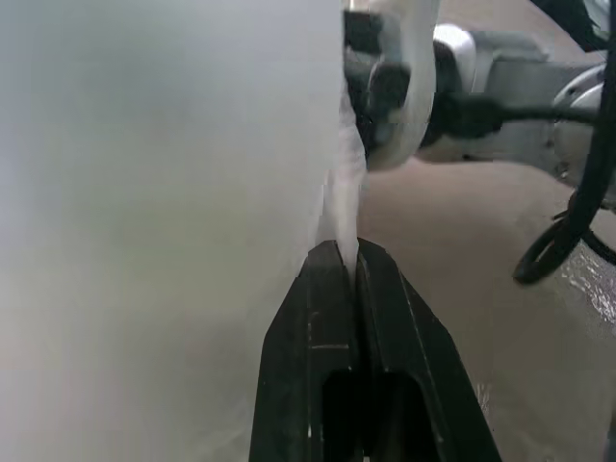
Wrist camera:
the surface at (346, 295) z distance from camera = 2.7 inches.
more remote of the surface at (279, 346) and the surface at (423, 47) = The surface at (423, 47).
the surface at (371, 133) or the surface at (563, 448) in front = The surface at (371, 133).
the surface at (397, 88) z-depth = 4.6 inches.
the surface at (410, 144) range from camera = 5.0 inches.
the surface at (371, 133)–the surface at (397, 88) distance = 0.6 inches.
